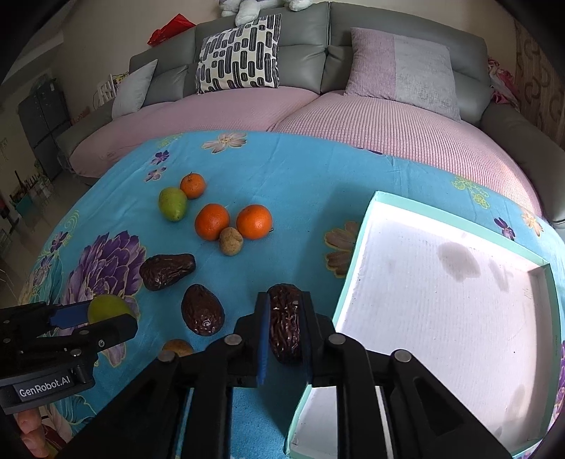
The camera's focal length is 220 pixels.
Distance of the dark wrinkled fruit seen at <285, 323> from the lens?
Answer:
0.134 meters
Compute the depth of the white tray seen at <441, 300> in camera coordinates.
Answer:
0.150 meters
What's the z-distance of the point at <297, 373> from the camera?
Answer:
0.134 meters
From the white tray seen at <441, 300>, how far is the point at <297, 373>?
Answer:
0.139 meters
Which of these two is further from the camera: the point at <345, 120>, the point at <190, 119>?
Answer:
the point at <190, 119>
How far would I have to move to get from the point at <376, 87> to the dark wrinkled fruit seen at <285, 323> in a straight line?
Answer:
0.722 meters
